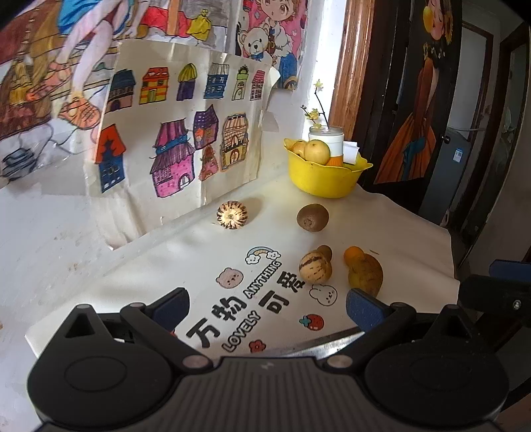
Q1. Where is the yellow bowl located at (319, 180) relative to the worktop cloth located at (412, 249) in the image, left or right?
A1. left

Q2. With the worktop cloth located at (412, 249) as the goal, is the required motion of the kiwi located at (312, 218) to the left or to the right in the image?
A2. right

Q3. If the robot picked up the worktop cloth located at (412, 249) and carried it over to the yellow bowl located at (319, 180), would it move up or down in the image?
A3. up

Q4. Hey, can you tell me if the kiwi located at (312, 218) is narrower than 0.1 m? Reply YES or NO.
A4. YES.

